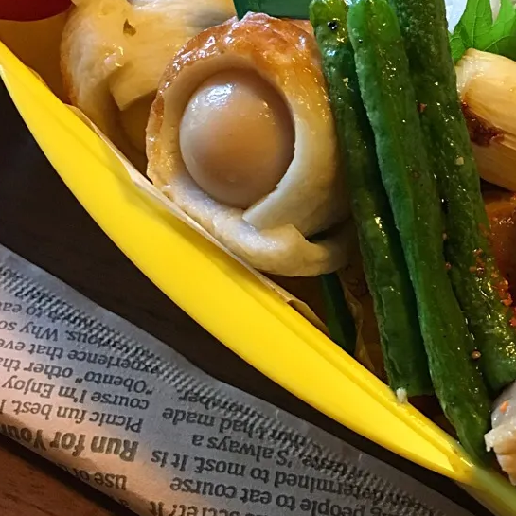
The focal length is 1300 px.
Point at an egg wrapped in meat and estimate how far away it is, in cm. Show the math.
Location: (254, 145)
Edges: (212, 28), (299, 275)
Size in the image = √((299 - 212)² + (275 - 28)²) = 262 px
Real size ≈ 4.1 cm
Distance from the camera = focal length × real size / size in the image = 1300 × 4.1 / 262 = 20.3 cm
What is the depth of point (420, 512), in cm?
20.9
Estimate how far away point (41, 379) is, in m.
0.211
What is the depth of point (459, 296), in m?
0.196
